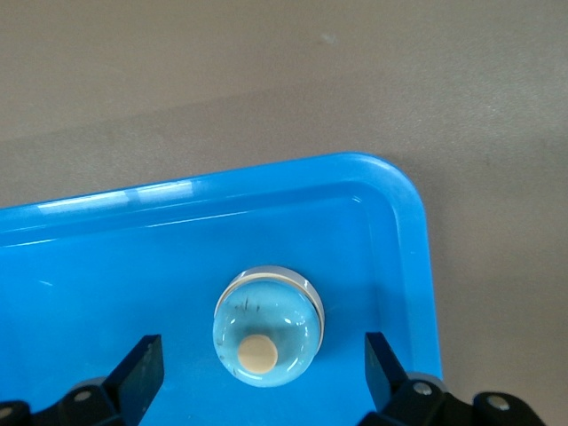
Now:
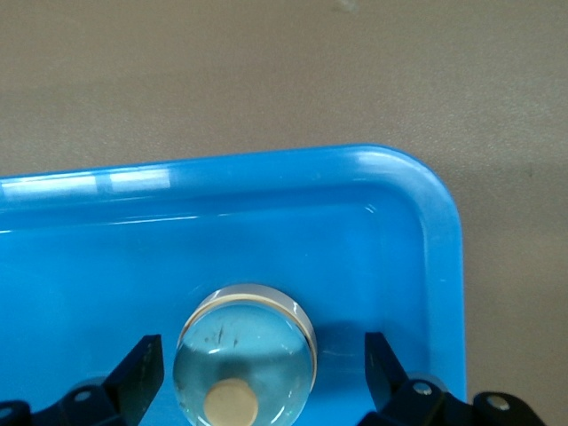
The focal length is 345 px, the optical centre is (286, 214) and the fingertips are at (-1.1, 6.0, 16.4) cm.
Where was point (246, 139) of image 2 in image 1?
[256, 152]
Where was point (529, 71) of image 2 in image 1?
[481, 80]
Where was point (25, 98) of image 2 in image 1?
[84, 132]
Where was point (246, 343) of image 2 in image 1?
[266, 308]
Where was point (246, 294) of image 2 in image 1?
[265, 273]
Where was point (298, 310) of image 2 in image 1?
[308, 285]
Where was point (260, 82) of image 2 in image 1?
[264, 106]
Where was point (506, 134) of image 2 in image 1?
[465, 132]
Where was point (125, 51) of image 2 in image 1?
[158, 89]
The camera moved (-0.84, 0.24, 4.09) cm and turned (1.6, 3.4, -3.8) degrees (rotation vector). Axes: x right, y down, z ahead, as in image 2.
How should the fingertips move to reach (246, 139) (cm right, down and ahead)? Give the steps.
In image 1: (256, 152)
Lens distortion: small
Without the rotation = (256, 152) rotated by (-1.6, -3.4, 3.8) degrees = (239, 159)
Disparity in y = 159 - 139 = 20 px
Pixels from centre = 159 - 214 = -55 px
Depth = (focal length · move down - pixels from centre · move ahead) / disparity = (345 · 0.24 - (-55) · 4.09) / 20 = (82.8 - (-224.95)) / 20 = 307.75 / 20 = 15.4 cm
Right of the camera = (x - centre x) · depth / focal length = (246 - 286) · 15.4 / 345 = -1.8 cm
Down from the camera = (y - centre y) · depth / focal length = (139 - 214) · 15.4 / 345 = -3.3 cm
Offset = (right, down, depth) - fingertips = (-1.8, -3.3, 15.4) - (-1.1, 6.0, 16.4) = (-0.7, -9.3, -1.0) cm
Between the fingers? no
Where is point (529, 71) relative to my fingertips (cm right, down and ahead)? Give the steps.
In image 1: (481, 80)
Lens distortion: small
Without the rotation = (481, 80) rotated by (-1.6, -3.4, 3.8) degrees = (461, 107)
Disparity in x = 461 - 529 = -68 px
Pixels from centre = 461 - 286 = 175 px
Depth = (focal length · move right - pixels from centre · move ahead) / disparity = (345 · (-0.84) - 175 · 4.09) / (-68) = (-289.8 - 715.75) / (-68) = -1005.55 / (-68) = 14.8 cm
Right of the camera ≈ 10.6 cm
Down from the camera ≈ -6.3 cm
Offset = (right, down, depth) - fingertips = (10.6, -6.3, 14.8) - (-1.1, 6.0, 16.4) = (11.7, -12.3, -1.6) cm
Between the fingers? no
